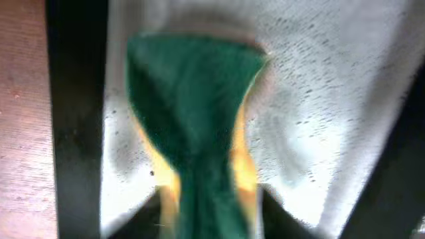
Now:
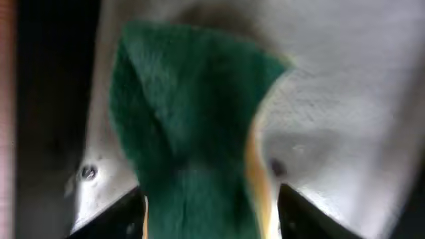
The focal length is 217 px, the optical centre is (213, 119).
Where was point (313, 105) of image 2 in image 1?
[291, 97]
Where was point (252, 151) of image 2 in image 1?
[239, 137]
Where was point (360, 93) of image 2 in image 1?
[332, 86]
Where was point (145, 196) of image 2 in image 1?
on the gripper
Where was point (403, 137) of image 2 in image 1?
[369, 122]
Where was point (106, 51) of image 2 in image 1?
[116, 58]
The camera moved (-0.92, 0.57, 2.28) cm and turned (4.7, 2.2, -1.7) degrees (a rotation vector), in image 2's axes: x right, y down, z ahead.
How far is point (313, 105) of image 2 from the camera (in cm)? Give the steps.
Match in image 1: (291, 97)
Lens distortion: small
Corrected for the turn = (291, 97) rotated by (-4.7, -2.2, 1.7) degrees = (282, 117)
Disparity in x = 282 - 313 = -31 px
Pixels from centre = 282 - 213 = 69 px
Depth = (focal length * move right - pixels from centre * move ahead) / disparity = (217 * (-0.92) - 69 * 2.28) / (-31) = (-199.64 - 157.32) / (-31) = -356.96 / (-31) = 11.5 cm
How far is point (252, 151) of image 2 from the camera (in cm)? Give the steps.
Match in image 1: (239, 137)
Lens distortion: small
Corrected for the turn = (239, 137) rotated by (-4.7, -2.2, 1.7) degrees = (230, 156)
Disparity in x = 230 - 252 = -22 px
Pixels from centre = 230 - 213 = 17 px
Depth = (focal length * move right - pixels from centre * move ahead) / disparity = (217 * (-0.92) - 17 * 2.28) / (-22) = (-199.64 - 38.76) / (-22) = -238.4 / (-22) = 10.8 cm
